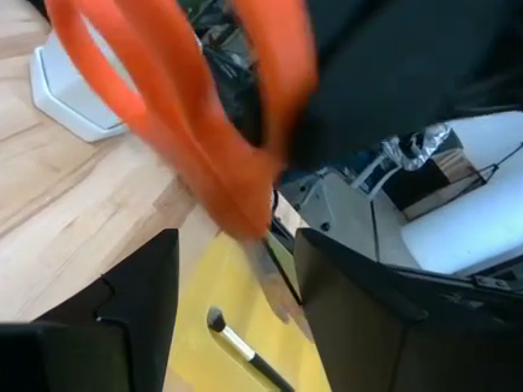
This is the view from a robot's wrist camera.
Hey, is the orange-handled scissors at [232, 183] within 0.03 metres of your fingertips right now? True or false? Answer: false
